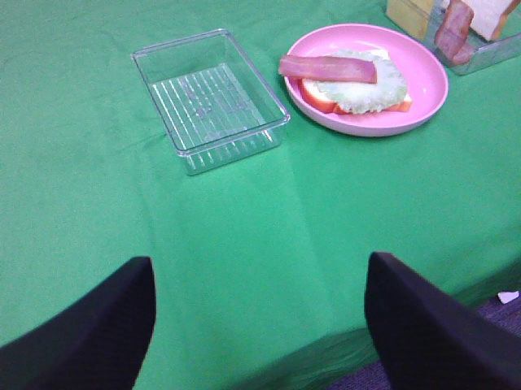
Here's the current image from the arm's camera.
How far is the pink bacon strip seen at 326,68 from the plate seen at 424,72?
5.5 inches.
